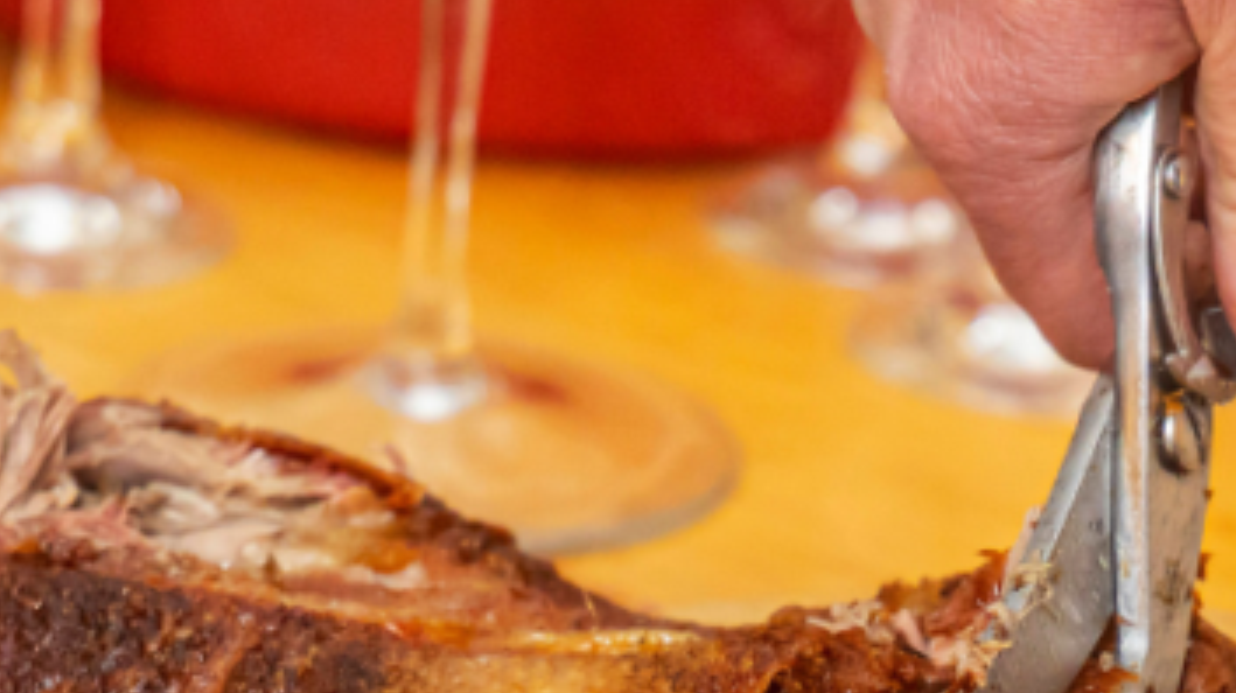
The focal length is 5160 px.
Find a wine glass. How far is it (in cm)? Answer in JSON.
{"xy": [842, 201], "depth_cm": 139.0}
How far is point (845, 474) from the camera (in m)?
1.246
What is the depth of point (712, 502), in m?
1.217
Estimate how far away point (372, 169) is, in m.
1.409
